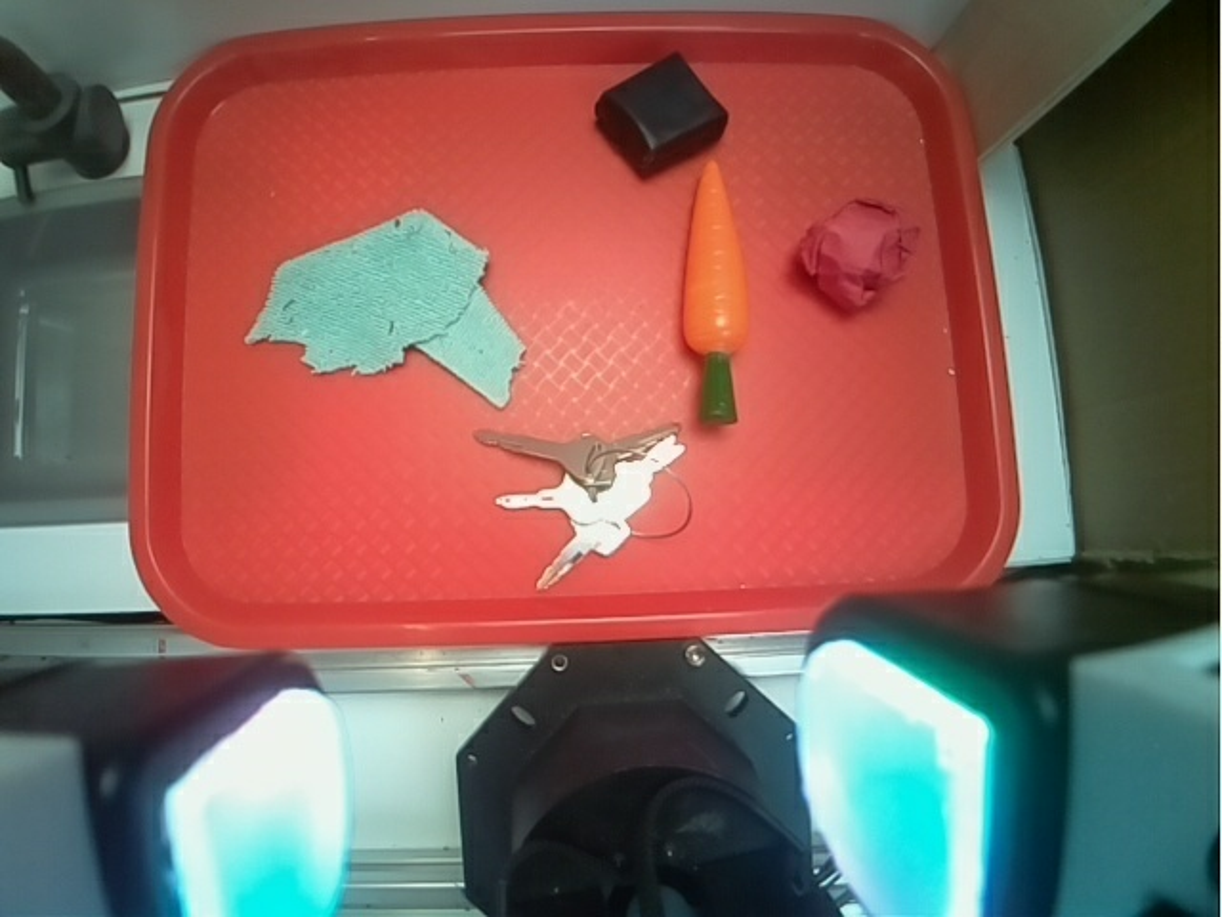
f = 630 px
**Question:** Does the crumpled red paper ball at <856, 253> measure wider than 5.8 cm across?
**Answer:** No

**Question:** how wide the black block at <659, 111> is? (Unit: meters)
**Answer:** 0.049 m

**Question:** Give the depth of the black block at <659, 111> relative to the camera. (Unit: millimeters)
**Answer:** 284 mm

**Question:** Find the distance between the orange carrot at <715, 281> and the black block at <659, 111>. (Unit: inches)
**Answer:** 3.4 in

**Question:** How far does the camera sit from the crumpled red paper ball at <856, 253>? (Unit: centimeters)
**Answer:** 26.7 cm

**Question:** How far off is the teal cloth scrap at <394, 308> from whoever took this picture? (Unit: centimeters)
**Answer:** 28.6 cm

